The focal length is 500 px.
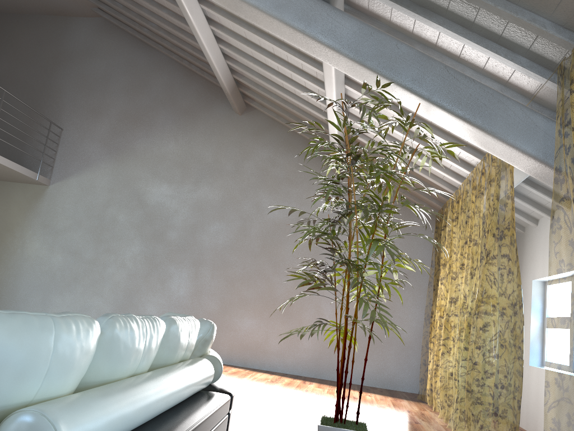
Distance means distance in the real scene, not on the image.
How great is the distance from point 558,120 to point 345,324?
18.8 ft

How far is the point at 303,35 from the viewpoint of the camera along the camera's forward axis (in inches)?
147

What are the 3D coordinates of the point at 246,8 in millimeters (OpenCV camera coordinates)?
(-315, -1629, 3909)

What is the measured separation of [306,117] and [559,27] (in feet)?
14.5

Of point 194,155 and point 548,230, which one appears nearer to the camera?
point 548,230

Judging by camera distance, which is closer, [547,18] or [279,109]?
[547,18]

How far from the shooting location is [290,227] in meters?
8.01

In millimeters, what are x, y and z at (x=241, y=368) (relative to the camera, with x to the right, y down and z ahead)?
(-668, 2271, 7363)

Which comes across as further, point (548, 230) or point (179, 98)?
point (179, 98)

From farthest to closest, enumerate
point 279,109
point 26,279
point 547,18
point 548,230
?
point 26,279
point 279,109
point 548,230
point 547,18

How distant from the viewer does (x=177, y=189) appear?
27.5ft

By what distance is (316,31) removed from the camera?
145 inches

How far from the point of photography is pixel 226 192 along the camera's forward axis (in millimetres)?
8259

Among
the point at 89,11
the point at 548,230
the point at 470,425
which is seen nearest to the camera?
the point at 548,230

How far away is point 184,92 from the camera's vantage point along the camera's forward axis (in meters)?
8.75

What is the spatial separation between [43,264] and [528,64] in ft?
25.7

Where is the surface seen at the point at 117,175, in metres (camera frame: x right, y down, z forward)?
(-2.92, -0.68, 8.56)

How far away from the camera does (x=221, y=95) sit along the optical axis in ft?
28.4

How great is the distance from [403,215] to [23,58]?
24.6ft

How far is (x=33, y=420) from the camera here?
0.84m

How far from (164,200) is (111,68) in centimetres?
274

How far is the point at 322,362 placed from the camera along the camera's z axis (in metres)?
7.51

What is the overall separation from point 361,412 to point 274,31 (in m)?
3.75
